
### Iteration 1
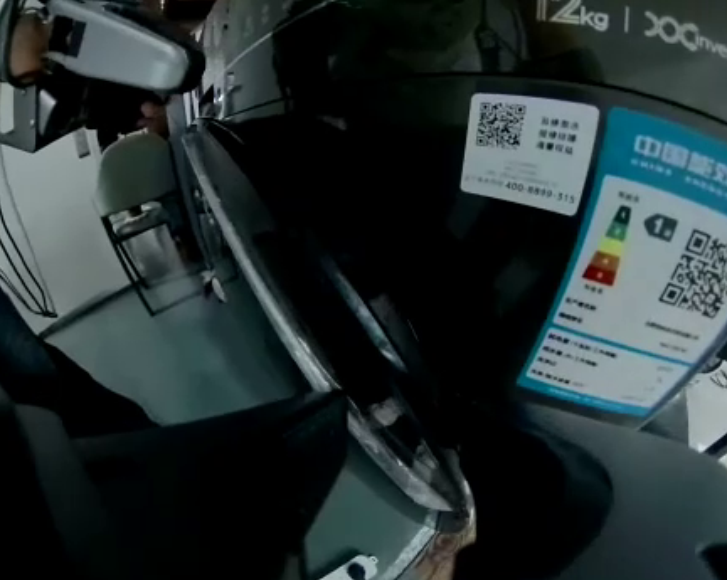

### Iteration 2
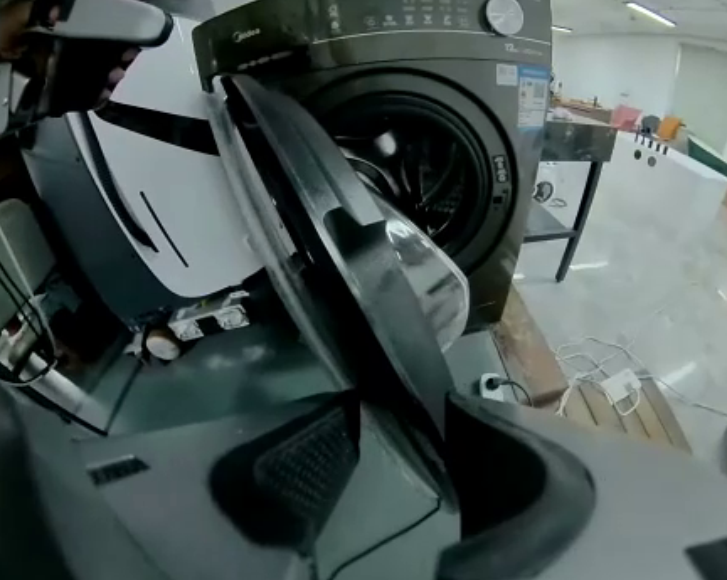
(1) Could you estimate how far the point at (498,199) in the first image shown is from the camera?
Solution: 7 cm
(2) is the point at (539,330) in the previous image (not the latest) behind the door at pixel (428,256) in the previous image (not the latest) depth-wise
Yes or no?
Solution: no
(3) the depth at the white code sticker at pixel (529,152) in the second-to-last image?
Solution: 6 cm
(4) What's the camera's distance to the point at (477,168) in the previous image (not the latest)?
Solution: 7 cm
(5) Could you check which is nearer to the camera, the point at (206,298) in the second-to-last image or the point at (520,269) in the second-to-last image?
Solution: the point at (520,269) in the second-to-last image
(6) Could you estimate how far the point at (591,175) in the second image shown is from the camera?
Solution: 74 cm
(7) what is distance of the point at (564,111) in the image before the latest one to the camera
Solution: 5 cm
